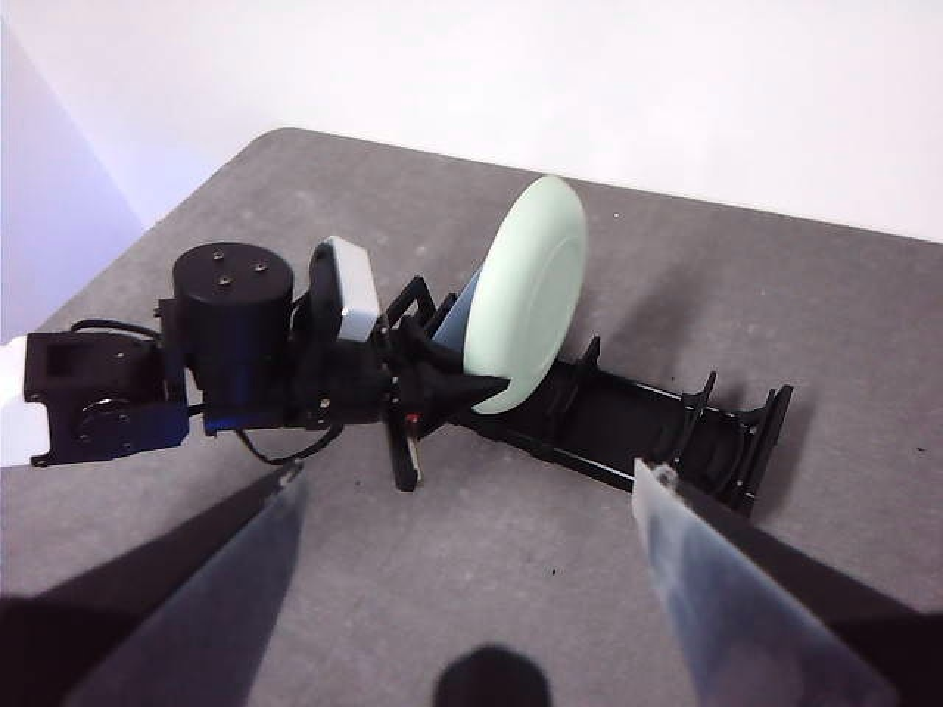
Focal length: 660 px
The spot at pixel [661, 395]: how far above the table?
It's 0.018 m up.

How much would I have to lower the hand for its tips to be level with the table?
I'd estimate 0.452 m.

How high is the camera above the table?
It's 0.570 m up.

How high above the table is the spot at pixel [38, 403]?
It's 0.315 m up.

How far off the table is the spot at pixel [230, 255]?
It's 0.329 m up.

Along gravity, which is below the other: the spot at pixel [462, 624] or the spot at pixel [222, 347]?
The spot at pixel [462, 624] is lower.

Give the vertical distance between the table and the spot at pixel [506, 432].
Its height is 0.017 m.

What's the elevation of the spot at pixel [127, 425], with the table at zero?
It's 0.283 m up.

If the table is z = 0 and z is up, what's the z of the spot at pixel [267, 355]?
Its height is 0.286 m.

